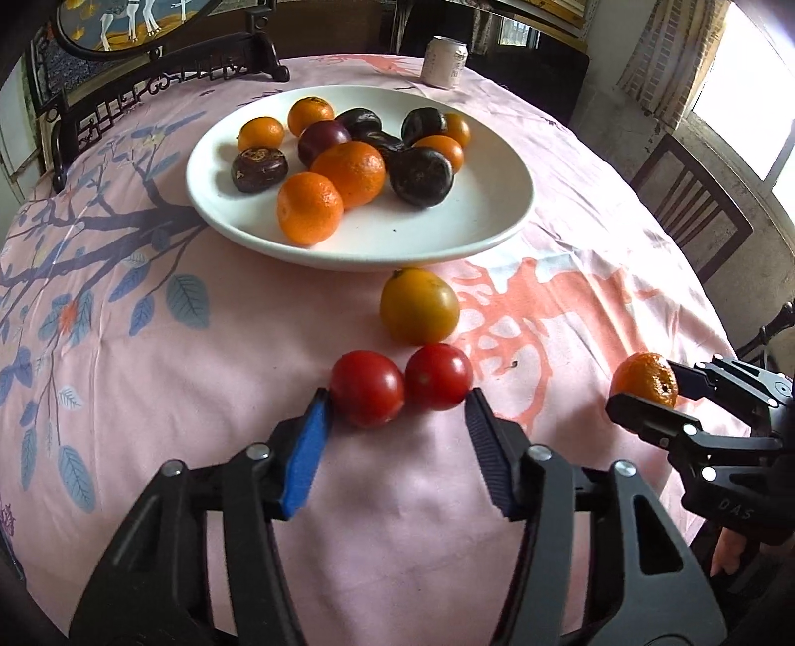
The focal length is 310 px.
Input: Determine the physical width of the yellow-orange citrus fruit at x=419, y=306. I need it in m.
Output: My estimate is 0.035 m.
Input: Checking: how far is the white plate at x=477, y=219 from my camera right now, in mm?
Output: 196 mm, roughly.
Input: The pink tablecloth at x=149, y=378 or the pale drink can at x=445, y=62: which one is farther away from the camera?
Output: Farther: the pale drink can
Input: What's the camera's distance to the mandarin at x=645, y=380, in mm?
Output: 114 mm, roughly.
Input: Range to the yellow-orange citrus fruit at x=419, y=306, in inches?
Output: 4.9 in or so.
